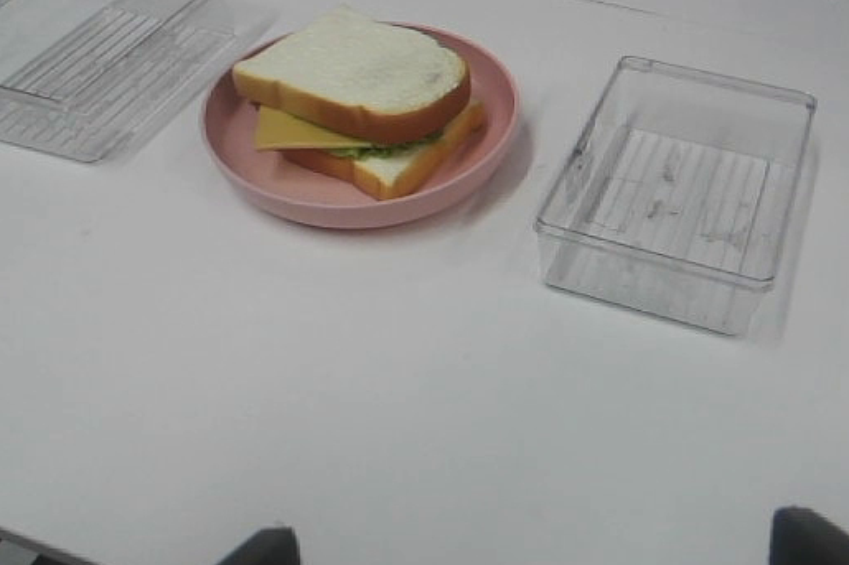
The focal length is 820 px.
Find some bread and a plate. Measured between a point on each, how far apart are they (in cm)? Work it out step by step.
Bread: pixel (356, 76), depth: about 51.6 cm
Plate: pixel (277, 185), depth: about 52.5 cm
Difference across the image: about 8.4 cm
Depth difference = 52.5 - 51.6 = 0.9 cm
Straight-line distance = sqrt(difference across the image^2 + depth difference^2) = sqrt(8.4^2 + 0.9^2) = 8.4 cm
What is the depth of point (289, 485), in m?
0.394
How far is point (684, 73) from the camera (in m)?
0.552
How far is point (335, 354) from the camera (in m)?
0.446
